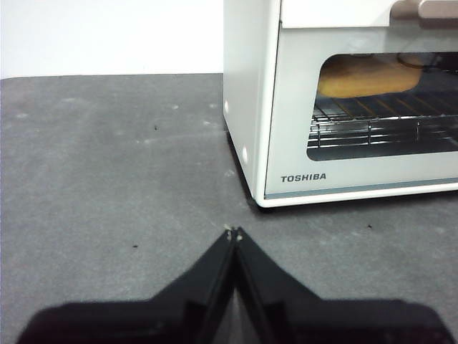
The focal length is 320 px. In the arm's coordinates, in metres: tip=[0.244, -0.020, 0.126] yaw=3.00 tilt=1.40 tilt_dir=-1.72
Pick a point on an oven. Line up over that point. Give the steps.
Oven: at (251, 107)
Spot straight below the gripper: below the image
Error right in the image ≈ 0.014 m
Error up in the image ≈ 0.170 m
Image right, in the arm's axes = (cos(yaw), sin(yaw)) = (cos(3.00), sin(3.00)) = (-0.990, 0.141)
Image up, in the arm's axes = (-sin(yaw), cos(yaw)) = (-0.141, -0.990)
Move = error right × image right + error up × image up = 0.014 × (-0.990, 0.141) + 0.170 × (-0.141, -0.990) = (-0.038, -0.166) m
Target = tip + move = (0.244, -0.020) + (-0.038, -0.166) = (0.206, -0.186) m
Length of the move = √((-0.038)² + (-0.166)²) = 0.170 m
Lined up already (within 0.02 m)? 0.170 ≥ 0.02, so no
